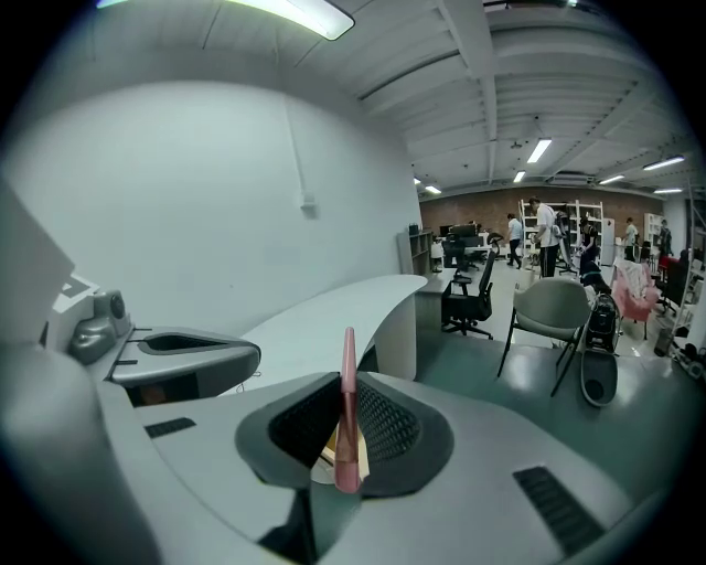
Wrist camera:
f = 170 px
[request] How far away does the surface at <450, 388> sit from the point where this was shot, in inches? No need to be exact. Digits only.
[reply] 38
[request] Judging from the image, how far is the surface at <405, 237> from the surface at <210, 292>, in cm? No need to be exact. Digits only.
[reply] 165
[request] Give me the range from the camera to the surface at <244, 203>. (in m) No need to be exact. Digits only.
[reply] 0.68
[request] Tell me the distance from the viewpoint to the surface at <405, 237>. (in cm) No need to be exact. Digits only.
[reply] 162
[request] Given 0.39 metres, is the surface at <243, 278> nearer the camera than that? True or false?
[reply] False.
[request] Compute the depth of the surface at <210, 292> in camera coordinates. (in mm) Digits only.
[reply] 615
